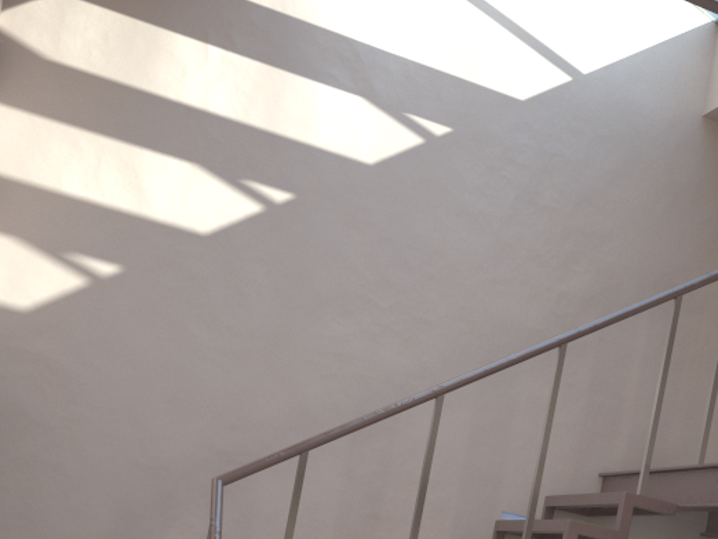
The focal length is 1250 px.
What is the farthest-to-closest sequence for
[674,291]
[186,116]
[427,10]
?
[427,10]
[186,116]
[674,291]

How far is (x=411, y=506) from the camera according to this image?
6.35m

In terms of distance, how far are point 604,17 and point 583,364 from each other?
180cm

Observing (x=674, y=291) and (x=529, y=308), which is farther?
(x=529, y=308)

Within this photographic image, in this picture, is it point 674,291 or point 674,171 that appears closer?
point 674,291

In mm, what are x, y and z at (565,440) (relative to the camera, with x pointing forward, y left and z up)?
(6645, -1089, -867)

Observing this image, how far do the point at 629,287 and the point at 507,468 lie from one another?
1208mm

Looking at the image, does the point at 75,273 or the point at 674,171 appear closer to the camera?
the point at 75,273

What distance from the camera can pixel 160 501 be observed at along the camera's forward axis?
6.02m

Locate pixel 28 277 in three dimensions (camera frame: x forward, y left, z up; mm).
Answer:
(6066, 1485, -64)

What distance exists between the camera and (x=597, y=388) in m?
6.75

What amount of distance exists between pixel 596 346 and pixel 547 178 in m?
0.90

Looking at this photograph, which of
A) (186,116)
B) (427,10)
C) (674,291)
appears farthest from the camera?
(427,10)

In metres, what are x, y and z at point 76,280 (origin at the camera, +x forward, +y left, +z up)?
(6.12, 1.29, -0.07)

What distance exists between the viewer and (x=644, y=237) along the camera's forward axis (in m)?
6.98

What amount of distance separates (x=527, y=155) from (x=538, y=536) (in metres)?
1.97

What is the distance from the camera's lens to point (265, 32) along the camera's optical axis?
21.6ft

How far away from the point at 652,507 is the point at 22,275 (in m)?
3.06

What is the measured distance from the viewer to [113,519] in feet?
19.5

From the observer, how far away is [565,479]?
660 centimetres

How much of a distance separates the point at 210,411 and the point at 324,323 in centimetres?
72

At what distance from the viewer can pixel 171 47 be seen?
6.46 m

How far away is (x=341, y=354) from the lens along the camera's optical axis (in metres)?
6.40
